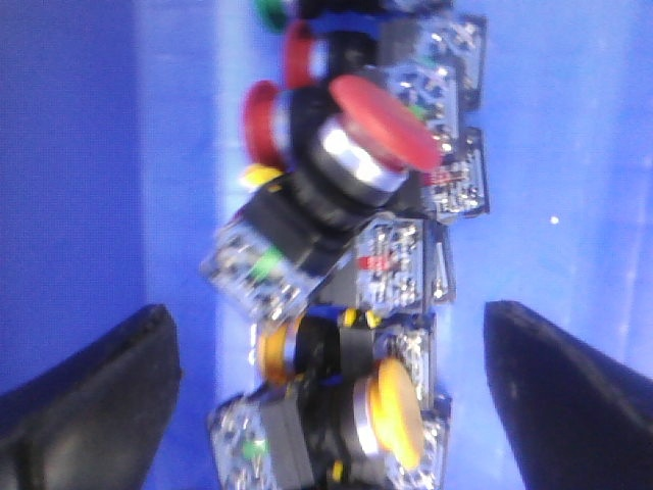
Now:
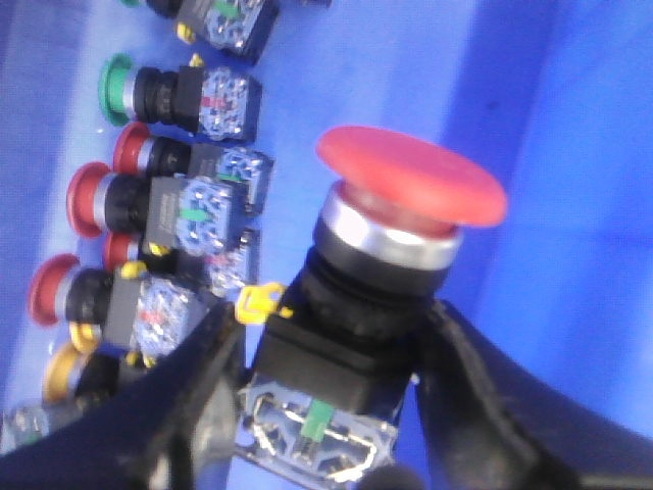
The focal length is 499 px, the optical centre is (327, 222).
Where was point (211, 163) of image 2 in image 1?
[408, 45]
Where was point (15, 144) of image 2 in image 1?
[171, 95]
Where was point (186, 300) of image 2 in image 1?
[413, 231]
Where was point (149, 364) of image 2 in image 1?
[373, 323]
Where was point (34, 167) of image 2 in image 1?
[195, 117]
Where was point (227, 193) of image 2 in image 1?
[448, 70]
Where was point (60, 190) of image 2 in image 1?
[228, 137]
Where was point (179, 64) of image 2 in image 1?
out of view
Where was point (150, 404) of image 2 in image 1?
on the gripper
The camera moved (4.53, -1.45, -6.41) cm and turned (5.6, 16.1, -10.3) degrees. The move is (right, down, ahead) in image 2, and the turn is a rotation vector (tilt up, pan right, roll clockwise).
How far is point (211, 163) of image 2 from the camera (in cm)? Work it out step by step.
In image 1: (408, 45)
Lens distortion: small
With the camera's turn undone = (408, 45) rotated by (-5.6, -16.1, 10.3) degrees = (292, 104)
Disparity in x = 292 − 211 = 81 px
Pixels from centre = 292 − 327 = -35 px
Depth = (focal length × move right − pixels from centre × move ahead) ÷ disparity = (499 × 4.53 − (-35) × (-6.41)) ÷ 81 = (2260.47 − 224.35) ÷ 81 = 2036.12 ÷ 81 = 25.1 cm
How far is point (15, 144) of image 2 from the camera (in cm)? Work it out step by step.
In image 1: (171, 95)
Lens distortion: small
With the camera's turn undone = (171, 95) rotated by (-5.6, -16.1, 10.3) degrees = (30, 91)
Disparity in y = 91 − 144 = -53 px
Pixels from centre = 91 − 222 = -131 px
Depth = (focal length × move down − pixels from centre × move ahead) ÷ disparity = (499 × (-1.45) − (-131) × (-6.41)) ÷ (-53) = (-723.55 − 839.71) ÷ (-53) = -1563.26 ÷ (-53) = 29.5 cm
